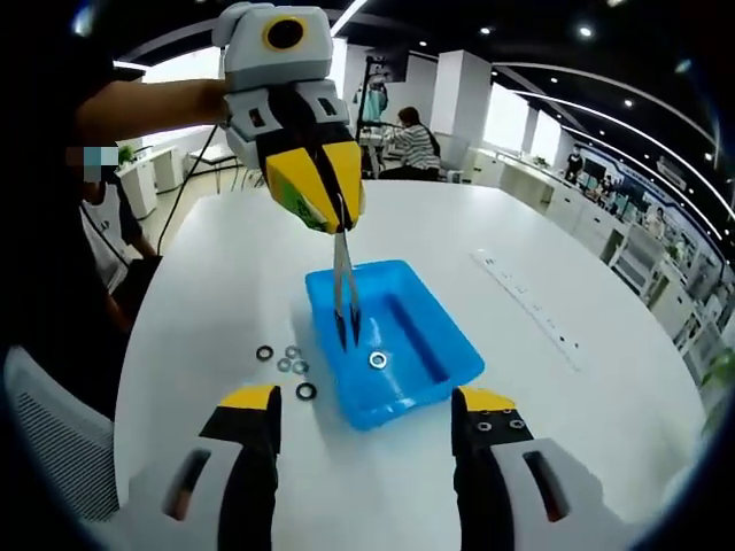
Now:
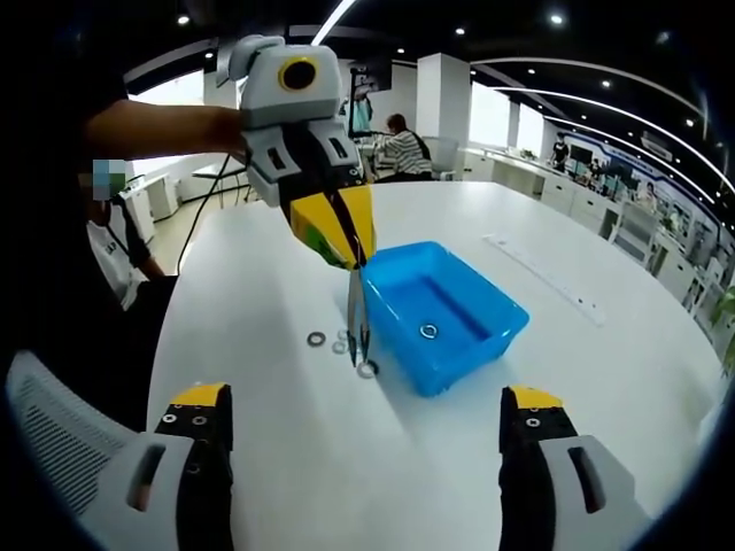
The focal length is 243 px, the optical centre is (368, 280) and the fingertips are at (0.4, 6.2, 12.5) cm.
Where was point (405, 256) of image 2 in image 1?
[371, 274]
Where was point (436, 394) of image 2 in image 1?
[370, 430]
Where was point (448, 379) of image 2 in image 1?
[385, 418]
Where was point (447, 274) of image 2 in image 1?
[411, 298]
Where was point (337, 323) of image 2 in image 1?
[287, 338]
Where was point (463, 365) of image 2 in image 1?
[405, 406]
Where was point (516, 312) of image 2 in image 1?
[471, 357]
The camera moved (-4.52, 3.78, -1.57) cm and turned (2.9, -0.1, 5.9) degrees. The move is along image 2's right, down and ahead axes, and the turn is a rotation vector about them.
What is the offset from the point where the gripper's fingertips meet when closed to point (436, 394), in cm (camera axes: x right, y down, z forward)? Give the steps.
Same point in image 1: (370, 430)
Lens distortion: too large to triangulate
Depth by eye ≈ 18.8 cm
Right of the camera ≈ 5.9 cm
Down from the camera ≈ 9.8 cm
Offset = (right, down, depth) − fingertips = (5.9, 9.8, 18.8) − (0.4, 6.2, 12.5) = (5.5, 3.6, 6.3) cm
Would the fingertips close on that exact spot? no
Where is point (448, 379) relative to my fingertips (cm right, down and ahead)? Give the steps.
Same point in image 1: (385, 418)
Lens distortion: too large to triangulate
Depth by eye ≈ 17.0 cm
Right of the camera ≈ 6.2 cm
Down from the camera ≈ 7.6 cm
Offset = (right, down, depth) − fingertips = (6.2, 7.6, 17.0) − (0.4, 6.2, 12.5) = (5.8, 1.4, 4.5) cm
Would the fingertips close on that exact spot? no
